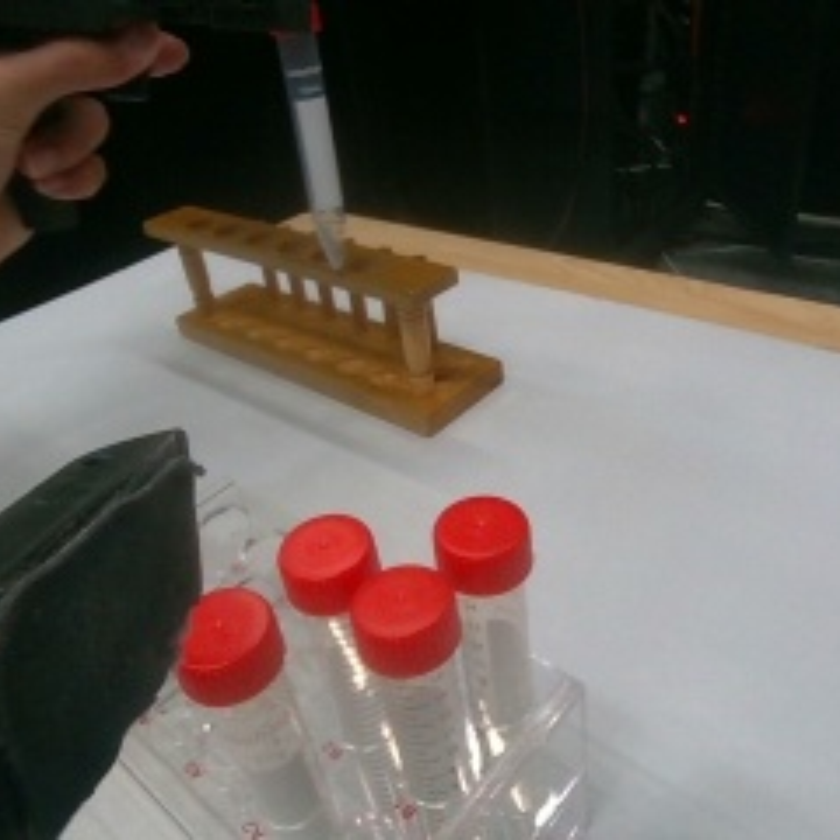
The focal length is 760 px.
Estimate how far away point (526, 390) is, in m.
0.443
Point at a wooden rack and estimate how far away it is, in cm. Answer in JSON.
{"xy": [334, 327], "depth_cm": 49.7}
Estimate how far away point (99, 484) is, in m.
0.076
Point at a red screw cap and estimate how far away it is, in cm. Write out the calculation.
Position in the image: (481, 530)
Edges: (435, 546), (530, 546)
Span in pixels = 530 - 435 = 95 px
True span ≈ 2.0 cm
Depth = focal length * true span / span in pixels = 760 * 2.0 / 95 = 16.0 cm
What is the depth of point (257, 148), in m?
1.553
